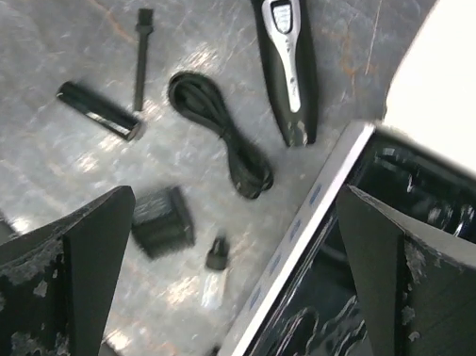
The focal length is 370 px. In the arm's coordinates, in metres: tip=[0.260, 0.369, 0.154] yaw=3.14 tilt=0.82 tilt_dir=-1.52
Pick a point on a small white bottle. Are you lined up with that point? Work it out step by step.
Small white bottle: pixel (217, 259)
Spot straight below the gripper: (246, 165)
Gap right in the picture ≈ -0.023 m
Gap up in the picture ≈ -0.073 m
Picture right, in the arm's axes = (cos(yaw), sin(yaw)) = (cos(3.14), sin(3.14)) = (-1.000, 0.002)
Picture up, in the arm's axes = (-sin(yaw), cos(yaw)) = (-0.002, -1.000)
Move = gap right · picture right + gap up · picture up = -0.023 · (-1.000, 0.002) + (-0.073) · (-0.002, -1.000) = (0.023, 0.073) m
Target = tip + move = (0.260, 0.369) + (0.023, 0.073) = (0.283, 0.442) m
Length of the move = √(0.023² + 0.073²) = 0.077 m
Lined up (within 0.02 m)? 0.077 ≥ 0.02, so no
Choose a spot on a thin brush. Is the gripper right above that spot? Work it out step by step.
Thin brush: pixel (145, 14)
Spot straight below the gripper: (246, 165)
Gap right in the picture ≈ -0.077 m
Gap up in the picture ≈ 0.117 m
Picture right, in the arm's axes = (cos(yaw), sin(yaw)) = (cos(3.14), sin(3.14)) = (-1.000, 0.002)
Picture up, in the arm's axes = (-sin(yaw), cos(yaw)) = (-0.002, -1.000)
Move = gap right · picture right + gap up · picture up = -0.077 · (-1.000, 0.002) + 0.117 · (-0.002, -1.000) = (0.077, -0.117) m
Target = tip + move = (0.260, 0.369) + (0.077, -0.117) = (0.337, 0.252) m
Length of the move = √(0.077² + (-0.117)²) = 0.140 m
Lined up (within 0.02 m)? 0.140 ≥ 0.02, so no
